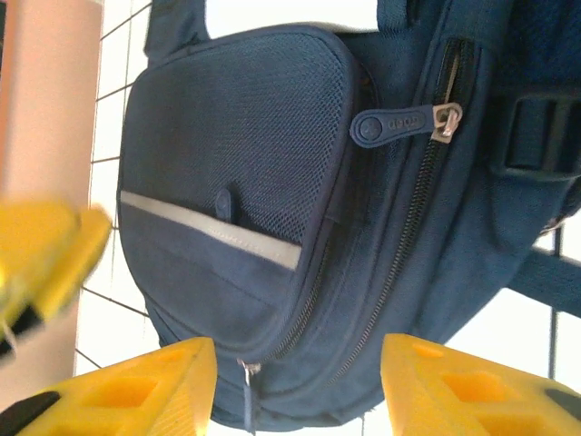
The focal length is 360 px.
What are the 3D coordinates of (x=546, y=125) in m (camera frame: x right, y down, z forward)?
(0.097, -0.036, 0.134)

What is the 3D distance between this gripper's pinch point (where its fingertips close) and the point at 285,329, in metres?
0.053

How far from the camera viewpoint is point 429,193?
0.138 metres

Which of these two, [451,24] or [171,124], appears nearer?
[451,24]

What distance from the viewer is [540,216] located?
0.465ft

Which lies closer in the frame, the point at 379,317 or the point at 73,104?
the point at 379,317

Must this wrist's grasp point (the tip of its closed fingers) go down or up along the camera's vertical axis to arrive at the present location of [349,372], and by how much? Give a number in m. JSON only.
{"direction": "down", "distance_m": 0.036}

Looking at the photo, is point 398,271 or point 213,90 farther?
point 213,90

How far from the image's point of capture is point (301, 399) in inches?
7.15

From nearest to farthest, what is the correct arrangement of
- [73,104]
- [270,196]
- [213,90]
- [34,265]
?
[34,265] → [270,196] → [213,90] → [73,104]

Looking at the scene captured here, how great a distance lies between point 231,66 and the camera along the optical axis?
18.3cm

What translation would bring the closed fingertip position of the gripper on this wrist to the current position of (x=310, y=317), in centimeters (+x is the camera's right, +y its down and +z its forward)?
(0.7, 0.6, 5.8)

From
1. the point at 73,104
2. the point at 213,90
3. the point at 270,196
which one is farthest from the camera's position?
the point at 73,104

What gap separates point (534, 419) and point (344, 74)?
0.119 m

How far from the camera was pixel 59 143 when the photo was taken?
59.7cm

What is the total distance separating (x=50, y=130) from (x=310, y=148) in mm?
614

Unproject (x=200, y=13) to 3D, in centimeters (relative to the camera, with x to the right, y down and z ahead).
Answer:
(-5.2, -12.1, 20.6)

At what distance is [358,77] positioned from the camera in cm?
13.9

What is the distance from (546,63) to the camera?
13.7 cm

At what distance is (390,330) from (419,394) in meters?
0.091

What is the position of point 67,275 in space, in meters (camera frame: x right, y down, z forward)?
(-0.113, 0.027, 0.181)

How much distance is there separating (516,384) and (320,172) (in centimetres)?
9.3

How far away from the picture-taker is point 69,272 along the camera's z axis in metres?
0.181

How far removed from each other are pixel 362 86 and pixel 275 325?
0.338 ft

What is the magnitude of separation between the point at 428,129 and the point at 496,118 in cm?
3.5

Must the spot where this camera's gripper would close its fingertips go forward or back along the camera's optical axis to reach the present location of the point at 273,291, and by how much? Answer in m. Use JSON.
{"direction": "forward", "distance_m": 0.055}

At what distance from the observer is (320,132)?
0.141 m
